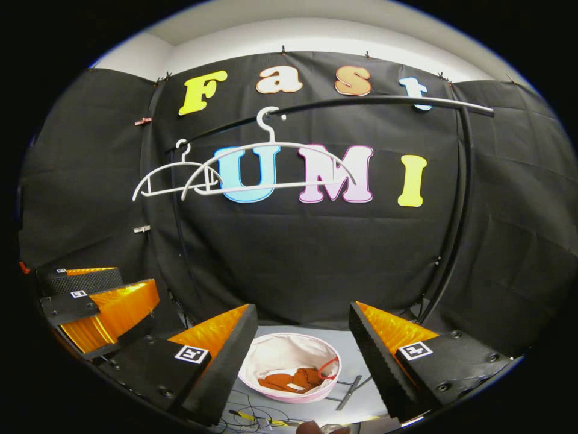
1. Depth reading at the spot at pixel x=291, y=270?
It's 96.6cm away.
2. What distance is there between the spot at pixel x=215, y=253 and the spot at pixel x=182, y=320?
Close to 67.9cm.
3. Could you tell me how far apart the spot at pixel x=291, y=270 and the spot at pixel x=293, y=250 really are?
I get 13.0cm.
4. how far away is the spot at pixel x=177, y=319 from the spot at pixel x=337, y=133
Best guess: 160.6cm.
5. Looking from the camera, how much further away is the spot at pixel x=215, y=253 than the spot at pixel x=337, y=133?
It's 15.6cm farther away.
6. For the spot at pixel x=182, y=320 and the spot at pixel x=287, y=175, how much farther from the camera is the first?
About 15.5cm further away.
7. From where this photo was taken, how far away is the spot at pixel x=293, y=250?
It's about 93.7cm away.
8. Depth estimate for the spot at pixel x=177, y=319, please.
98.9cm or so.
